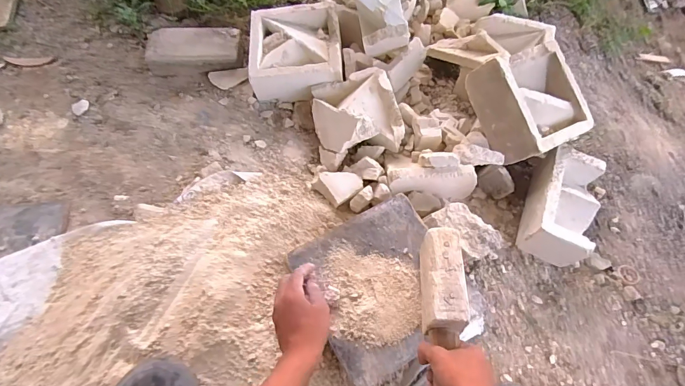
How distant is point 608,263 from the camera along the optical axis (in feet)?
2.322

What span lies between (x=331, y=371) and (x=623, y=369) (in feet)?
1.620

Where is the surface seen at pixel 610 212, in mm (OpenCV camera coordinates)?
(548, 39, 779)

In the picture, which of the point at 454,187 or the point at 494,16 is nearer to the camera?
the point at 454,187

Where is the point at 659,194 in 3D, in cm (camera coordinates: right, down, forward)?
(66.9, 0.4, 80.2)

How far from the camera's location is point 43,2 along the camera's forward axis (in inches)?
41.11

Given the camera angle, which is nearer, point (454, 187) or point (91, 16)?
point (454, 187)

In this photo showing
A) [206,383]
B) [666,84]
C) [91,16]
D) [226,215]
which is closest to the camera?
[206,383]

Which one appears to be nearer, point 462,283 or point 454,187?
point 462,283

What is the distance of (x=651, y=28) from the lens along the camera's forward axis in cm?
136.0

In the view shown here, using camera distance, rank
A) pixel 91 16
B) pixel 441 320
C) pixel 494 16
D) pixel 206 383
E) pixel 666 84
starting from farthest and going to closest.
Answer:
pixel 666 84 > pixel 91 16 > pixel 494 16 > pixel 206 383 > pixel 441 320

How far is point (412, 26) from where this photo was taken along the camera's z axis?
101.3cm

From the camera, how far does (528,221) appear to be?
73.4cm

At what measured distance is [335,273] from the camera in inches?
25.05

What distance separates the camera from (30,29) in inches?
39.28

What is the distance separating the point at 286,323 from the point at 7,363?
0.450 m

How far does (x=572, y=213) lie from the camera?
701mm

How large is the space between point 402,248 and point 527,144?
0.308m

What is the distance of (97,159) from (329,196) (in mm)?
498

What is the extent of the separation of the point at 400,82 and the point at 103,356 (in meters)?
0.755

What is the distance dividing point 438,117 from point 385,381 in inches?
21.04

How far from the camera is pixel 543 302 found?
0.704 m

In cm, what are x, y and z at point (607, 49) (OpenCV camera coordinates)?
(73.0, -39.4, 103.8)
